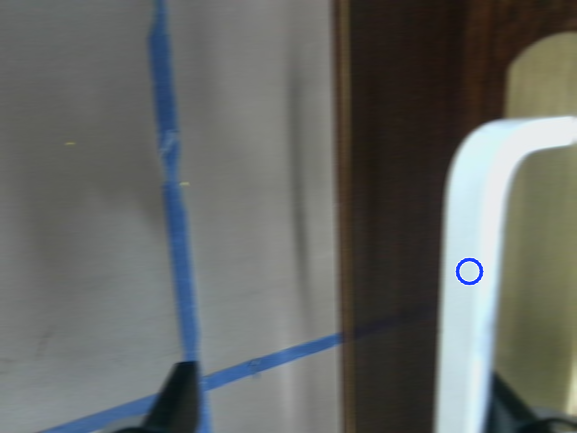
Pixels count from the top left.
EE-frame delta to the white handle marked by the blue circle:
Right: 4 centimetres / up: 4 centimetres / back: 3 centimetres
